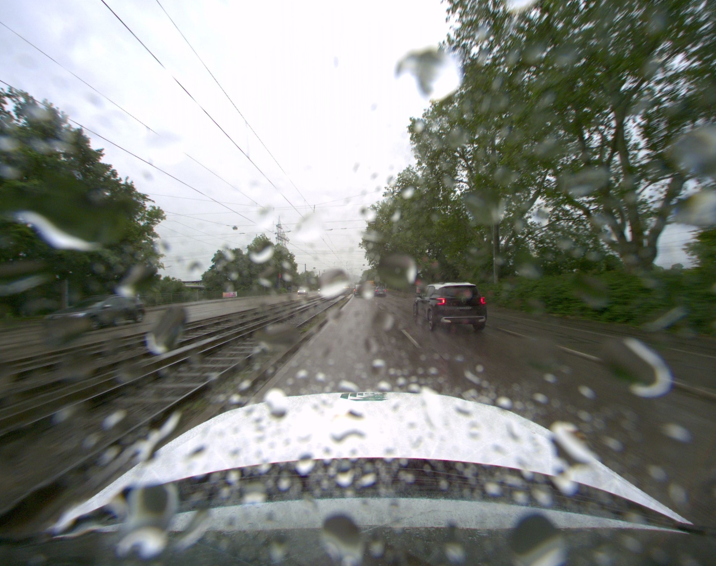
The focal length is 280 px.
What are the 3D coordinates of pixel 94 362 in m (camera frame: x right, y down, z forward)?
(-6.81, 2.03, 7.41)

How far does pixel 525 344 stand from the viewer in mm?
7031

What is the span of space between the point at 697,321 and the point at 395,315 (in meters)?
10.1

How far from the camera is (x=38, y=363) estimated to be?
281 inches

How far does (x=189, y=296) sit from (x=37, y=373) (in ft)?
109

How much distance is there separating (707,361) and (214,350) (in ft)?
34.7

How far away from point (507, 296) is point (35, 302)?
1357 inches

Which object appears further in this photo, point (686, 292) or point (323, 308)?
point (323, 308)

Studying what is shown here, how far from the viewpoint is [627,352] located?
18.6 feet

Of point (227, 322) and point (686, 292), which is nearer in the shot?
point (686, 292)

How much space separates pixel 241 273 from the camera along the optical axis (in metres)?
65.7

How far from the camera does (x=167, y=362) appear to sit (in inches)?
275

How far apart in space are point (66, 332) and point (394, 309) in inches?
637

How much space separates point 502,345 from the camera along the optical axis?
25.4 feet

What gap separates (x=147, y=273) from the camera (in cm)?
3295

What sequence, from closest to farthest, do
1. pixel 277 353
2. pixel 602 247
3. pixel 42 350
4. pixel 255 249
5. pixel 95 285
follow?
1. pixel 277 353
2. pixel 42 350
3. pixel 602 247
4. pixel 95 285
5. pixel 255 249

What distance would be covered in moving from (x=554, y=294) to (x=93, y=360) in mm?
16518

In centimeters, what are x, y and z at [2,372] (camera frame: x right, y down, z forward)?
(-797, 198, 643)

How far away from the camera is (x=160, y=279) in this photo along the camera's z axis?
39902 millimetres

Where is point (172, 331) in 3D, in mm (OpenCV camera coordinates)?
(-7626, 1977, 11749)

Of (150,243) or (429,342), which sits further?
(150,243)

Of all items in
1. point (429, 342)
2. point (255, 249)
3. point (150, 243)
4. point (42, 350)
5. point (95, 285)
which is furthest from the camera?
point (255, 249)

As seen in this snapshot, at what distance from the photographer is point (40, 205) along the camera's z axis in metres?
18.3
